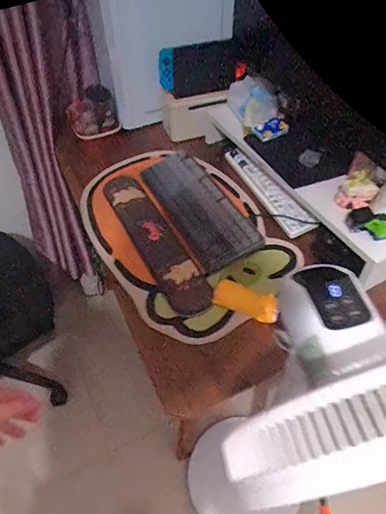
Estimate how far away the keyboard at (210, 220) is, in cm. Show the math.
Edge pixels: (168, 155), (237, 259)
Real size ≈ 28.0 cm
Size in pixels = √((237 − 168)² + (259 − 155)²) = 125 px
Focal length ≈ 400 px
Depth = focal length × real size / size in pixels = 400 × 28.0 / 125 = 89.6 cm
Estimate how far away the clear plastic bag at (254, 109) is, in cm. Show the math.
Edge pixels: (240, 79), (272, 139)
Real size ≈ 16.4 cm
Size in pixels = √((272 − 240)² + (139 − 79)²) = 68 px
Depth = focal length × real size / size in pixels = 400 × 16.4 / 68 = 96.5 cm
